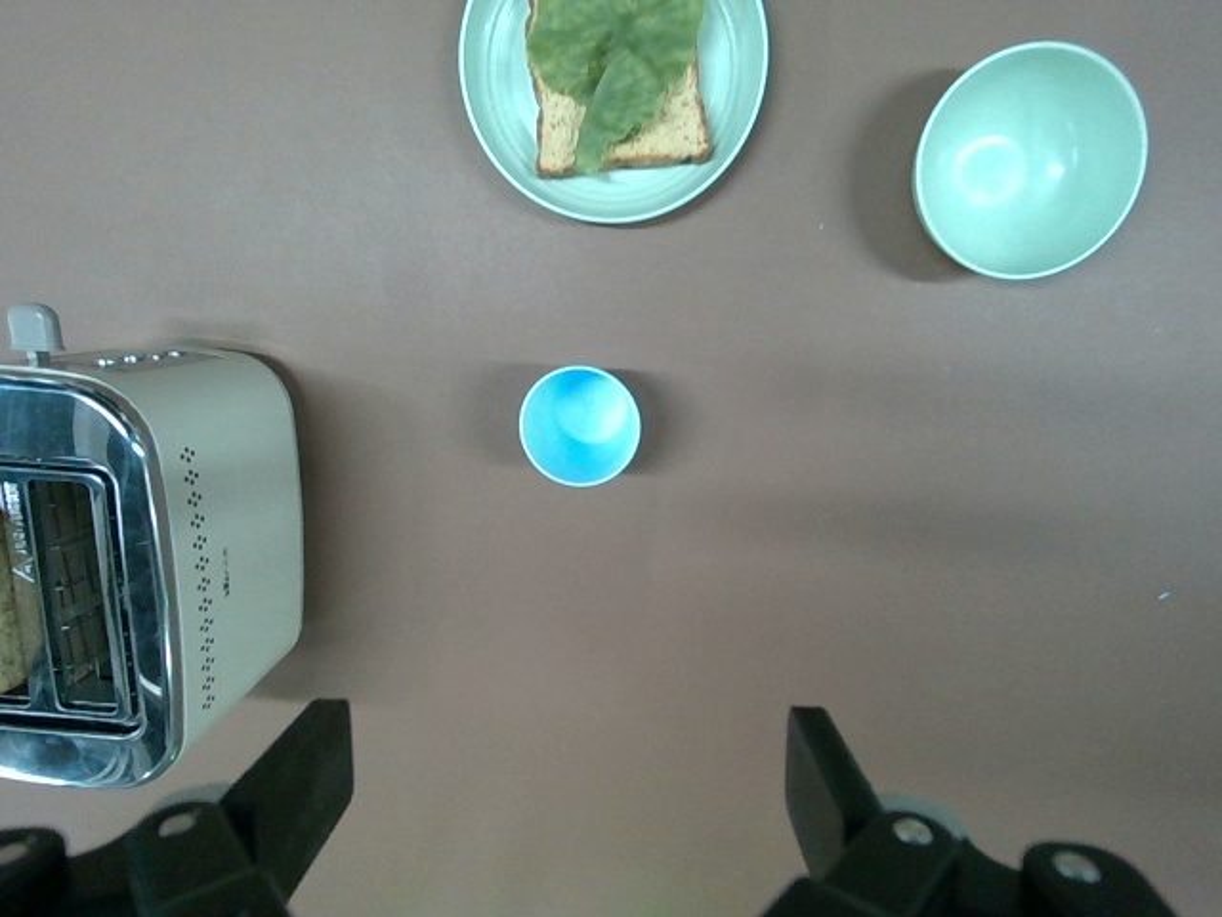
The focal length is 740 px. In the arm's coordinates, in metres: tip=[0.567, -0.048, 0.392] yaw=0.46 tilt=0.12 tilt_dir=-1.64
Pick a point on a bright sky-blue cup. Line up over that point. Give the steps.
Bright sky-blue cup: pixel (579, 421)
Where the gripper would land: (634, 448)
Offset right in the image ≈ -0.039 m
Offset up in the image ≈ 0.023 m
Image right, in the arm's axes = (cos(yaw), sin(yaw)) = (cos(0.46), sin(0.46)) = (0.896, 0.444)
Image up, in the arm's axes = (-sin(yaw), cos(yaw)) = (-0.444, 0.896)
Move = offset right × image right + offset up × image up = -0.039 × (0.896, 0.444) + 0.023 × (-0.444, 0.896) = (-0.045, 0.003) m
Target = tip + move = (0.567, -0.048) + (-0.045, 0.003) = (0.522, -0.045) m
Distance to move = √((-0.045)² + 0.003²) = 0.045 m
Already lined up (within 0.02 m)? 0.045 ≥ 0.02, so no
